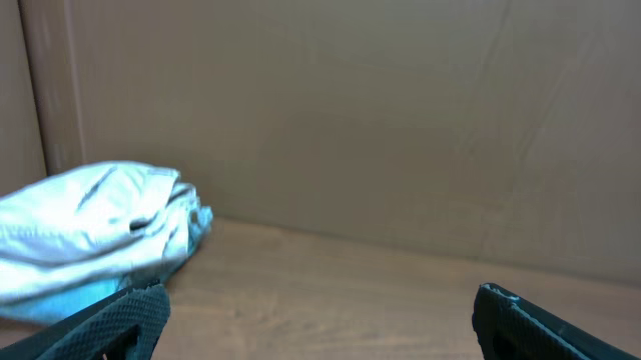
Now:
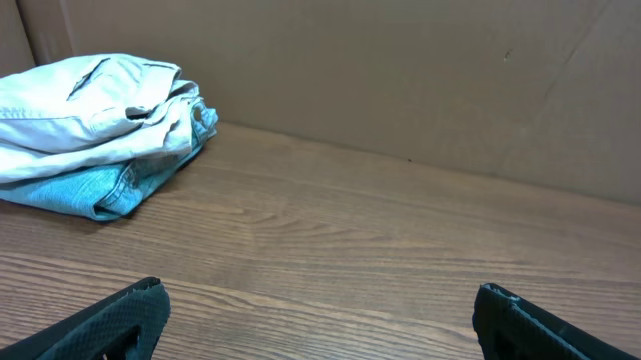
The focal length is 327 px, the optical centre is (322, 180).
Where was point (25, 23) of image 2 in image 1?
[43, 136]
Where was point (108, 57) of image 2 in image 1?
[115, 166]
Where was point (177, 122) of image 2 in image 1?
[175, 229]
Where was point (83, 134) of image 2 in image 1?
[88, 247]
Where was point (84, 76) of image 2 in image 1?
[92, 187]
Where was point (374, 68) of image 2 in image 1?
[355, 167]
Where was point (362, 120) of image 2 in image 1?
[347, 212]
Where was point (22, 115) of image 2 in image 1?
[35, 234]
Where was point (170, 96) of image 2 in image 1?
[169, 201]
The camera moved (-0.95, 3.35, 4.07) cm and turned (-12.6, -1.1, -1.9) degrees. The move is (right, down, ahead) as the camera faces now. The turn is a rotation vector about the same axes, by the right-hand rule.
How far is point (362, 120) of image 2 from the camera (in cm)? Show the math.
In image 1: (347, 212)
Lens distortion: small
Corrected for the turn = (347, 212) rotated by (12.6, 1.1, 1.9) degrees = (354, 141)
Parallax in y = 141 − 120 = 21 px
Pixels from centre = 141 − 180 = -39 px
Depth = (focal length × move down − pixels from centre × move ahead) ÷ parallax = (327 × 3.35 − (-39) × 4.07) ÷ 21 = (1095.45 − (-158.73)) ÷ 21 = 1254.18 ÷ 21 = 59.7 cm
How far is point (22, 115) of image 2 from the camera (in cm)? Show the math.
In image 1: (35, 234)
Lens distortion: small
Corrected for the turn = (35, 234) rotated by (12.6, 1.1, 1.9) degrees = (48, 152)
Parallax in y = 152 − 115 = 37 px
Pixels from centre = 152 − 180 = -28 px
Depth = (focal length × move down − pixels from centre × move ahead) ÷ parallax = (327 × 3.35 − (-28) × 4.07) ÷ 37 = (1095.45 − (-113.96)) ÷ 37 = 1209.41 ÷ 37 = 32.7 cm
